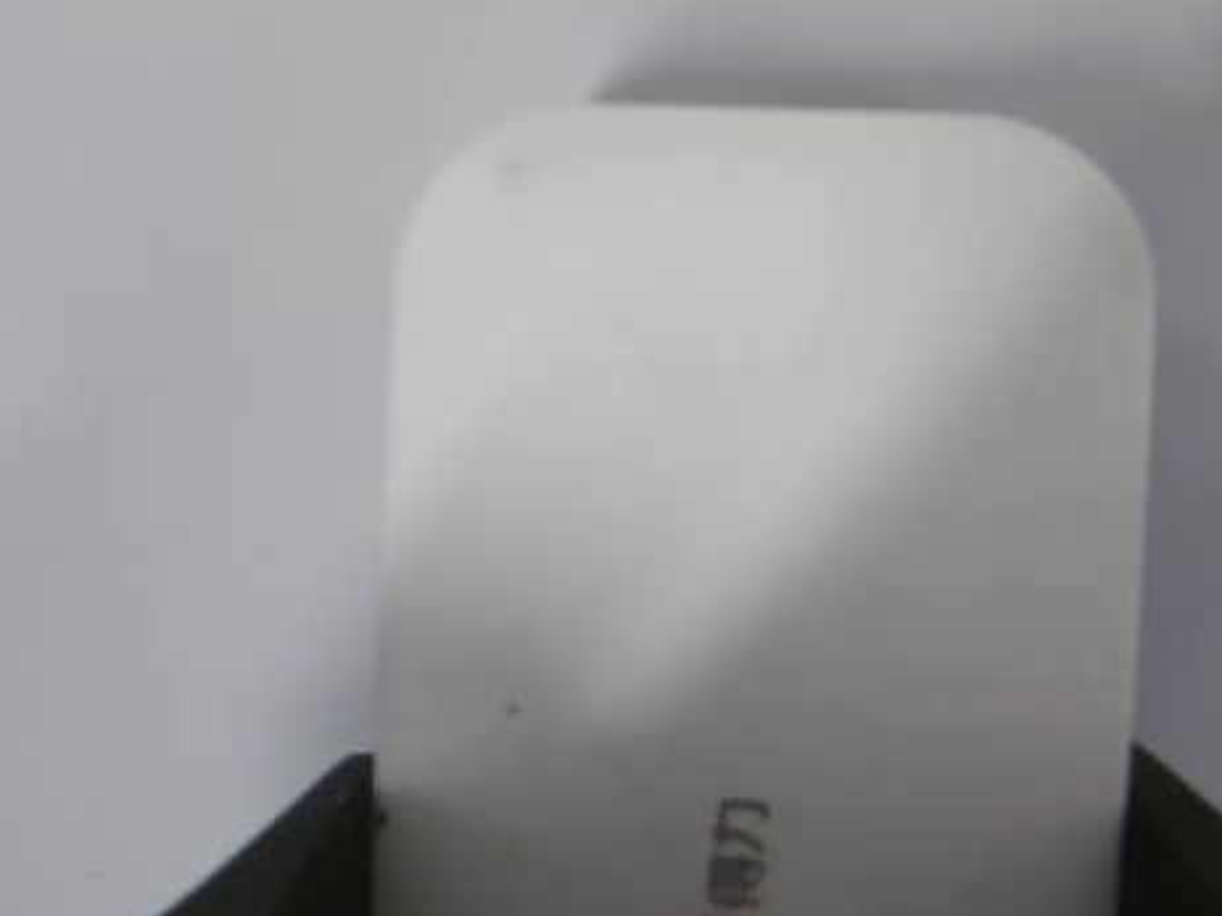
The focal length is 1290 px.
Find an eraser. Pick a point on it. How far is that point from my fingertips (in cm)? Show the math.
Where the fingertips would meet: pixel (732, 831), depth ≈ 12.1 cm
Eraser: pixel (753, 582), depth ≈ 10.6 cm
Forward = object depth - fingertip depth = 10.6 - 12.1 = -1.5 cm
Right of the fingertips ≈ 0.2 cm
Down from the fingertips ≈ -2.4 cm
Straight-line distance = √(forward² + right² + down²) = √((-1.5)² + 0.2² + (-2.4)²) = 2.8 cm
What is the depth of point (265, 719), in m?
0.145
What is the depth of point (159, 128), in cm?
13.9
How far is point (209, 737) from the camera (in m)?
0.146
